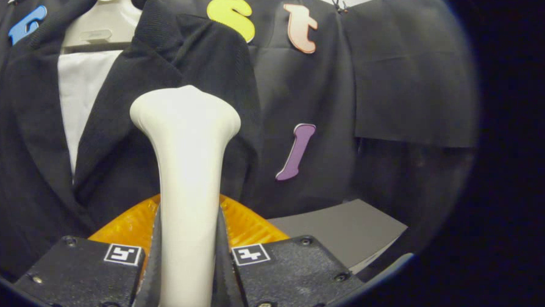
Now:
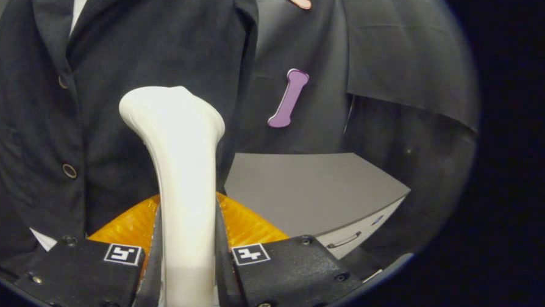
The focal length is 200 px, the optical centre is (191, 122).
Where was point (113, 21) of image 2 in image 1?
[108, 167]
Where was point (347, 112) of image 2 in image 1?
[355, 157]
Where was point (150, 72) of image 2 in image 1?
hidden
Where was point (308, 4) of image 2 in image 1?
[312, 47]
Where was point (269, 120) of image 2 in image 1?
[277, 175]
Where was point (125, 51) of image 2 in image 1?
[128, 196]
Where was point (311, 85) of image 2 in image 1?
[318, 135]
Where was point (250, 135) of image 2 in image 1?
[261, 193]
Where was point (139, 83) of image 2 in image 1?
hidden
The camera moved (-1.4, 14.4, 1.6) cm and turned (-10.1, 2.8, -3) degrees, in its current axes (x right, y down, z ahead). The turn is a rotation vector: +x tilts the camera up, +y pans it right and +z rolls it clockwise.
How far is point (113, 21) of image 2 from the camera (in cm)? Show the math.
In image 1: (108, 167)
Lens distortion: too large to triangulate
Depth ~ 18.4 cm
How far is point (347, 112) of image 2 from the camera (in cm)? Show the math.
In image 1: (355, 157)
Lens distortion: too large to triangulate
Depth ~ 75.1 cm
